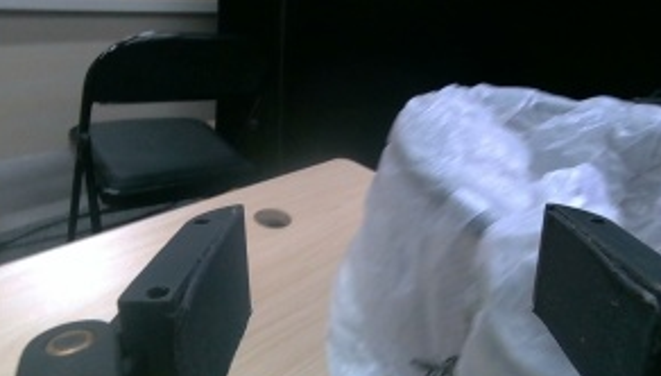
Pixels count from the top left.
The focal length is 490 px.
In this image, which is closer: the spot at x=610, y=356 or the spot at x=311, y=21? the spot at x=610, y=356
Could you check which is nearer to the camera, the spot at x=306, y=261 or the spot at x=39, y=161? the spot at x=306, y=261
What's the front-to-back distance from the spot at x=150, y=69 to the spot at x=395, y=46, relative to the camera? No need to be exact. around 46 cm
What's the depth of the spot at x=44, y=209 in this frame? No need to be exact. around 173 cm
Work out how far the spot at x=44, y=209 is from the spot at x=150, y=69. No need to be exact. around 98 cm
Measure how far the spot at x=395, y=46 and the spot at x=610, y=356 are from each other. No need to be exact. around 151 cm
